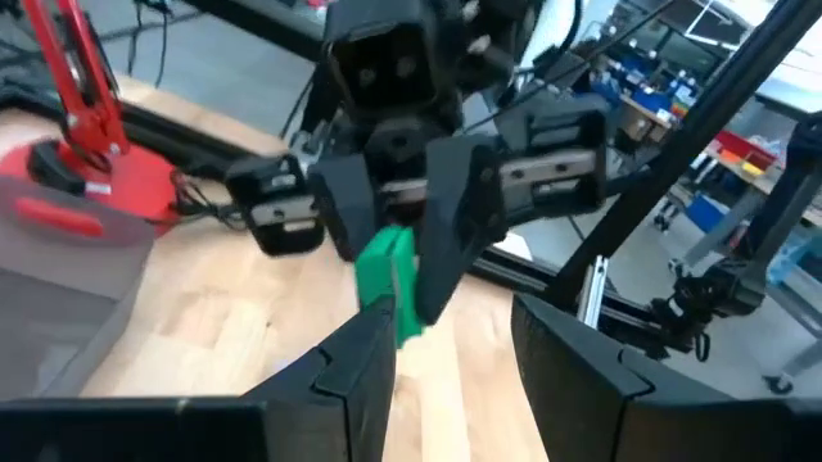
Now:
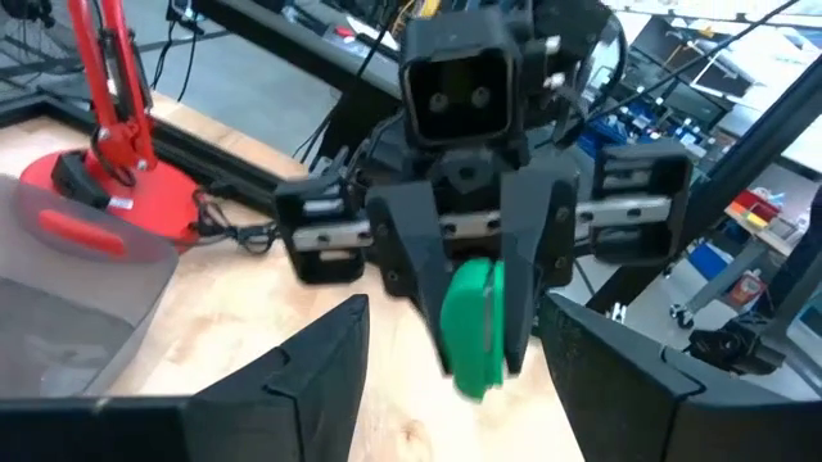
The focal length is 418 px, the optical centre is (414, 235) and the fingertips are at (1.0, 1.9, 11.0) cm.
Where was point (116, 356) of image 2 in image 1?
[100, 331]
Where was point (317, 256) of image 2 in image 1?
[281, 228]
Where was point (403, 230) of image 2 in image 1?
[339, 201]
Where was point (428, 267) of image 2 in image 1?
[361, 234]
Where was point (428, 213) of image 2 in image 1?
[362, 184]
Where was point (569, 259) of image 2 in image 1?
[500, 216]
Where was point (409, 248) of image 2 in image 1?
[344, 218]
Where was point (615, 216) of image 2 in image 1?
[544, 172]
